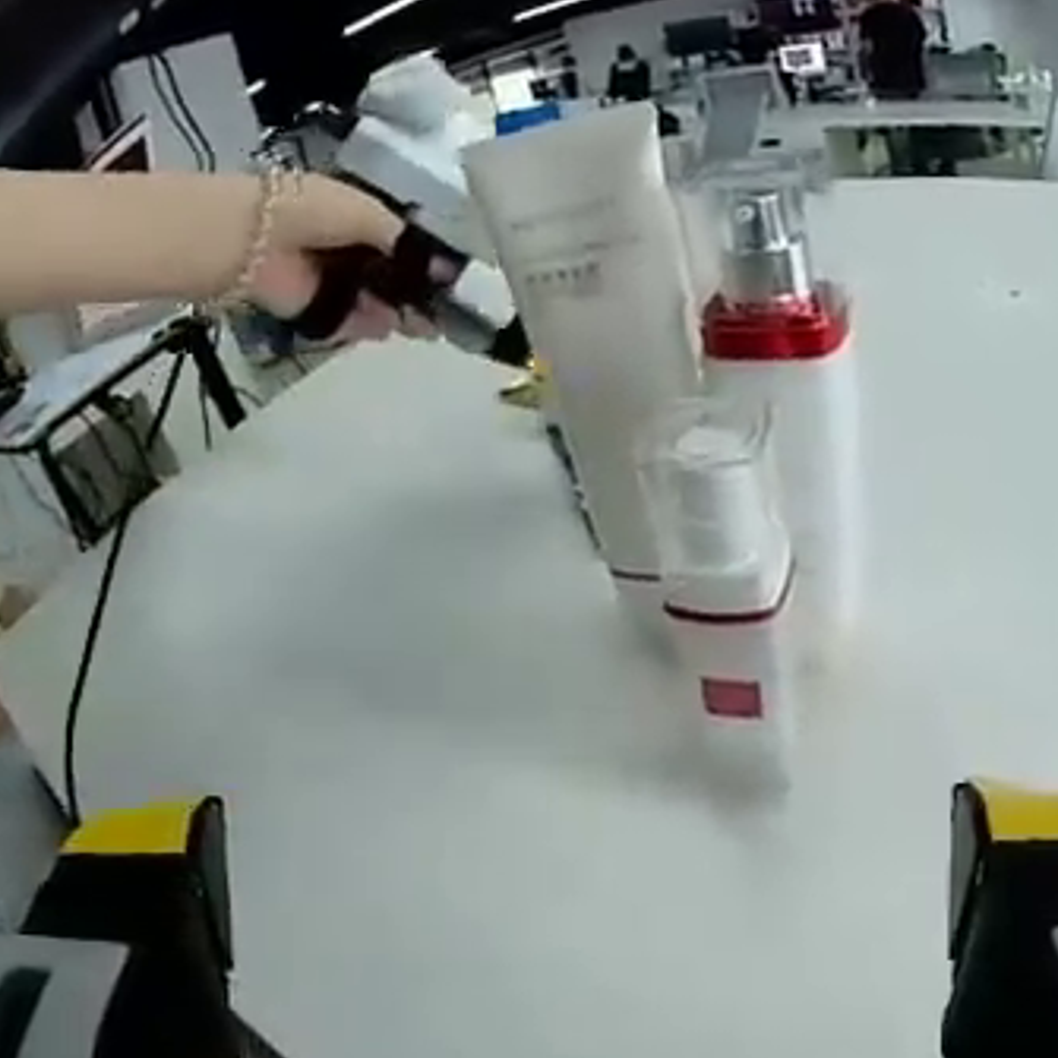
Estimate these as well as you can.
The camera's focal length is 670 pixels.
The small bottle at (705, 450) has a width of 2.8 centimetres.
As the crow flies, the small bottle at (705, 450) to the white tube at (573, 191) is 9.1 centimetres.
The z-distance from the camera to the small bottle at (705, 450) is 13.1 centimetres.
